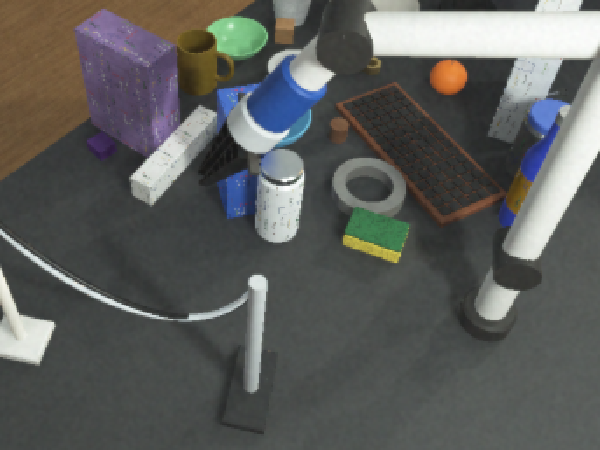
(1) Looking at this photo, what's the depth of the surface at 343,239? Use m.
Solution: 1.12
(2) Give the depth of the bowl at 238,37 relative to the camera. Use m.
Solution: 1.42
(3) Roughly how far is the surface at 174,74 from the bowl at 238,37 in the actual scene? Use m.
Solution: 0.34
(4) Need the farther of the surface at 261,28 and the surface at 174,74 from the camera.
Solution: surface at 261,28
